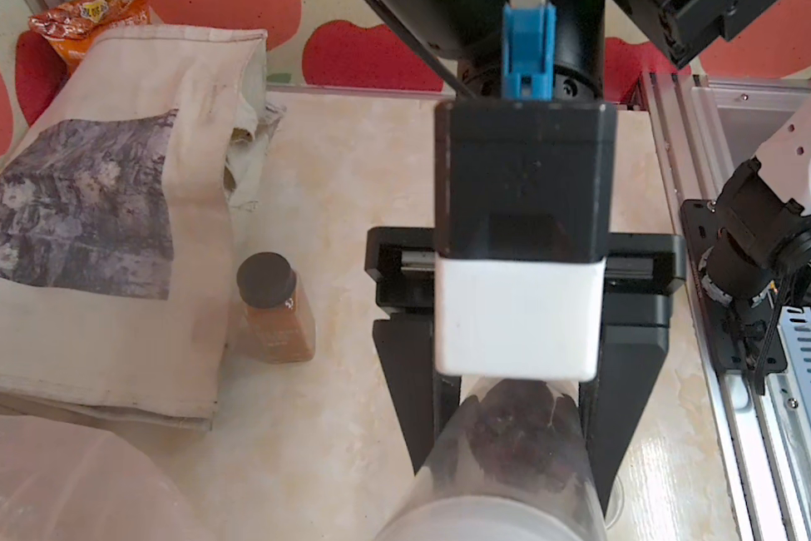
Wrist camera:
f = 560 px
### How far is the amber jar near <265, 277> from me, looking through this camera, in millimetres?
about 437 mm

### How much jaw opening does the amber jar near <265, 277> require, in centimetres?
about 4.7 cm

